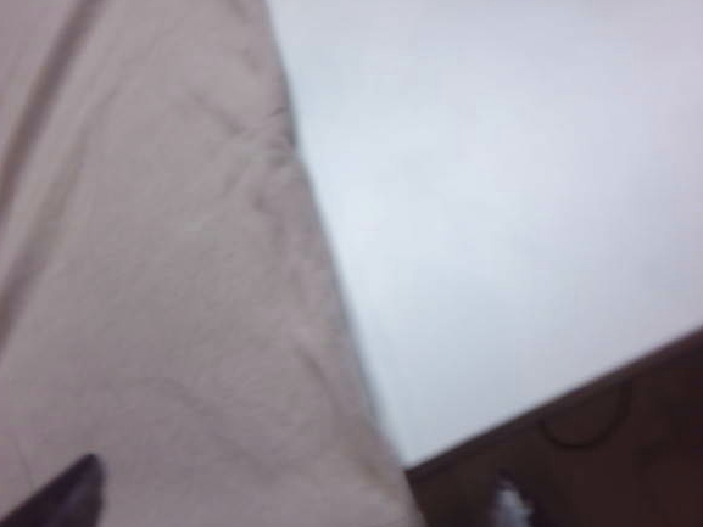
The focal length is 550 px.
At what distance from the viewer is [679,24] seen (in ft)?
0.522

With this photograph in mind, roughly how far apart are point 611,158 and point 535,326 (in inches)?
2.07

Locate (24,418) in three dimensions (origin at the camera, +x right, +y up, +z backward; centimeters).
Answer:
(-16.1, -7.6, -27.3)

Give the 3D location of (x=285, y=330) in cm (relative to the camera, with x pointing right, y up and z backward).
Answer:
(-2.4, -2.4, -20.2)

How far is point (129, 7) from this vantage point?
0.317 meters

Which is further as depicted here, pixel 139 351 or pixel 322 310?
pixel 139 351

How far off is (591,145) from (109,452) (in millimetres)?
220

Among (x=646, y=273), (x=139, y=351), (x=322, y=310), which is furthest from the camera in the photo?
(x=139, y=351)

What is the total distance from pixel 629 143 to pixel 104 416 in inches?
9.02

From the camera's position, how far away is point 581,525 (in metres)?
0.757

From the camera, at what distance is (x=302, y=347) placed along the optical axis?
195 millimetres

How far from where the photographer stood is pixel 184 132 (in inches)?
10.40

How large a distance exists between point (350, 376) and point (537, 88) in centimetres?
11.0

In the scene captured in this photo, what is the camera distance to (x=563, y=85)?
173mm

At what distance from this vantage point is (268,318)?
20.8 cm

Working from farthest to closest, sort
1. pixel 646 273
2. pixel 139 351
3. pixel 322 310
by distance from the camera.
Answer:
pixel 139 351, pixel 322 310, pixel 646 273

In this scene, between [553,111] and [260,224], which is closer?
[553,111]

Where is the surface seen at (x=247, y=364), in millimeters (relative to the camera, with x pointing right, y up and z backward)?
(-39, -38, -207)

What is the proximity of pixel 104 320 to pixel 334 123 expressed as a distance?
14.3 centimetres

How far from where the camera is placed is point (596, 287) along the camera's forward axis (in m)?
0.152

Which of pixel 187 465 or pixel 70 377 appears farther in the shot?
pixel 70 377

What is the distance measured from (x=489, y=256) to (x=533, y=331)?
0.026 metres

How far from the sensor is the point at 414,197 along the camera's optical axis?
19.0 cm
